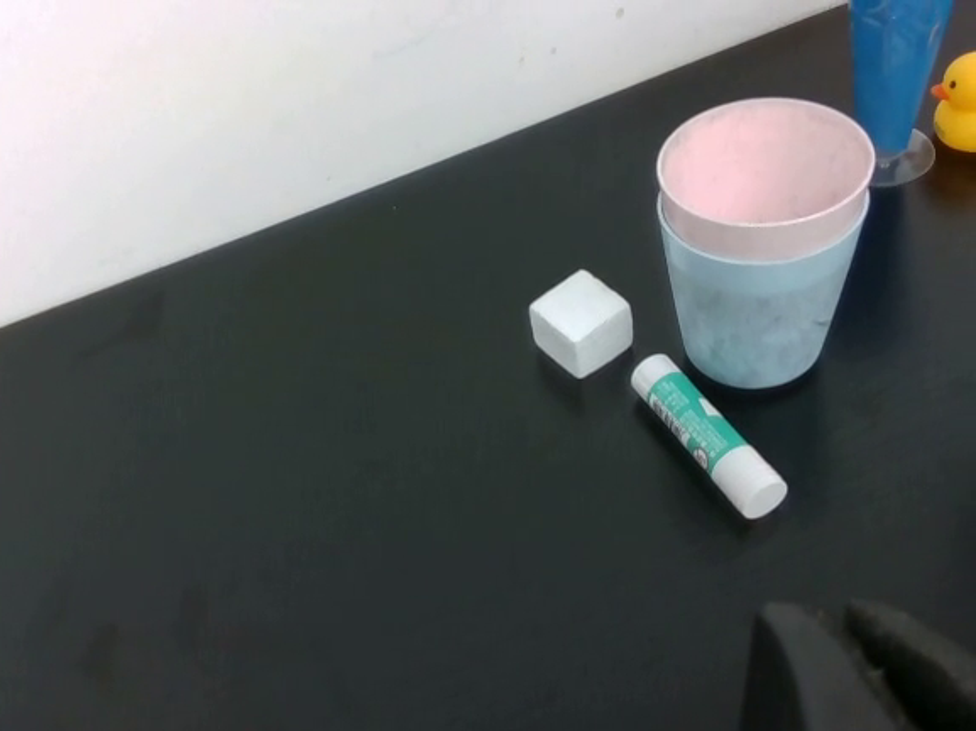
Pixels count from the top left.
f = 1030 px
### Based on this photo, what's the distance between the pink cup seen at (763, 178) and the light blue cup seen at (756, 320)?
0.062 m

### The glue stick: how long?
0.089 m

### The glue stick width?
0.020 m

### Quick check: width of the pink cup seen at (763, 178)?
0.077 m

